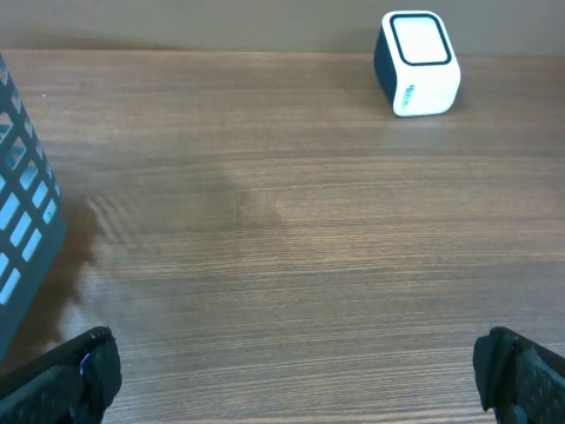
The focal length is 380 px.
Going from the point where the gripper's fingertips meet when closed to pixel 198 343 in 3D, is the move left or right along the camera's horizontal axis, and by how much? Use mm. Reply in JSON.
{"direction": "left", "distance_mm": 74}

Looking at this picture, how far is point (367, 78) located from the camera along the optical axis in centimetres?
55.6

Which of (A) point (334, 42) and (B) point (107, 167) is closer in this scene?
(B) point (107, 167)

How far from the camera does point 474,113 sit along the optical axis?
0.517m

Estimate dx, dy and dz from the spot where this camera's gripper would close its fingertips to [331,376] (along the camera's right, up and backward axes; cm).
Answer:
(3.5, -9.8, -21.0)

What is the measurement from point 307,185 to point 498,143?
0.266 metres

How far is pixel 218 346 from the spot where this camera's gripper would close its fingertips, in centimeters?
24.3

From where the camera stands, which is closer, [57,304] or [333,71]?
[57,304]

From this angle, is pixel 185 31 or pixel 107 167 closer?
pixel 107 167

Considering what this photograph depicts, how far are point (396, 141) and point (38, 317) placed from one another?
1.368ft

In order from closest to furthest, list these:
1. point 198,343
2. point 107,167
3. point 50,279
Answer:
point 198,343
point 50,279
point 107,167

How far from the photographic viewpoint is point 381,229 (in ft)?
1.295

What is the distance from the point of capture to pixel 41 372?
72 millimetres

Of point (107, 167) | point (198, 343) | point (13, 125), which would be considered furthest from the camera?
point (107, 167)

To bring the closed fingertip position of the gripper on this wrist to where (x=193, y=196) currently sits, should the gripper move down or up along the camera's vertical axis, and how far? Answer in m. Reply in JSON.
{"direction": "up", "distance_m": 0.051}

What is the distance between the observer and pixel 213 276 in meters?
0.357

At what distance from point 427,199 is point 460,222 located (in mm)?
43

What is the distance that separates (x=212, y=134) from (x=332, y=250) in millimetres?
212

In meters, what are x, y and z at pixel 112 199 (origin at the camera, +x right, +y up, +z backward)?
(-0.177, 0.013, -0.409)

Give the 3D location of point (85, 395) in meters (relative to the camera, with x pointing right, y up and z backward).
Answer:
(-0.043, -0.040, -0.085)

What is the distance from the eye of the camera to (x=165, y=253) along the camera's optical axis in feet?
1.215

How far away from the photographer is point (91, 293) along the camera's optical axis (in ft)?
1.131

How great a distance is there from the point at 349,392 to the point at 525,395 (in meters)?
0.245

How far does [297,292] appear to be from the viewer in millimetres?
349

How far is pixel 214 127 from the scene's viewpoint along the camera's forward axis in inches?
18.95

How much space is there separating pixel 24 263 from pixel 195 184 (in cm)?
17.4

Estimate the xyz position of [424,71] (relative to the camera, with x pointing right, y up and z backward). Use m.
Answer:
(0.177, 0.176, -0.466)
